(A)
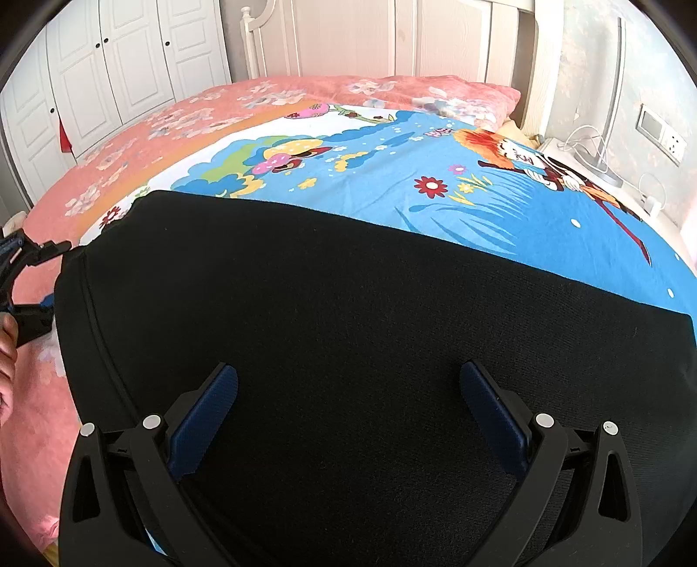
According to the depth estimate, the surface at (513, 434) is 6.2 cm from the camera.
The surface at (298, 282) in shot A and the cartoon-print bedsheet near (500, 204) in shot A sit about 19.7 cm from each other.
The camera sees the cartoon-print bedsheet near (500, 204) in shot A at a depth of 21.4 cm.
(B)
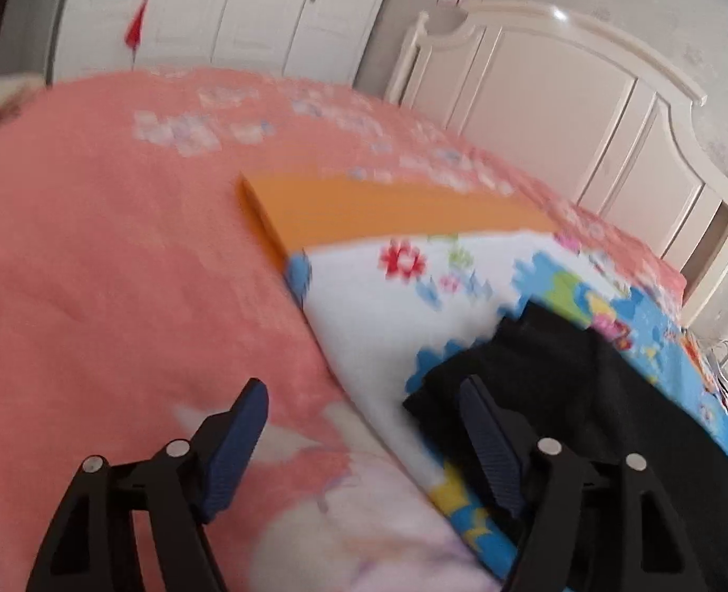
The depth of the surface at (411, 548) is 10.3 cm.
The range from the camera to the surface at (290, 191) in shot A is 25.6 cm.
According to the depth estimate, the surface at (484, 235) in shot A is 18.3 cm from the camera.
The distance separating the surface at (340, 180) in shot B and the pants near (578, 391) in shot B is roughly 30.8 cm.
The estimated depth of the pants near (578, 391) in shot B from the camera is 14.6 cm.
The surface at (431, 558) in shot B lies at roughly 10.1 cm from the camera.
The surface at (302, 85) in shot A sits 73.2 cm from the camera.
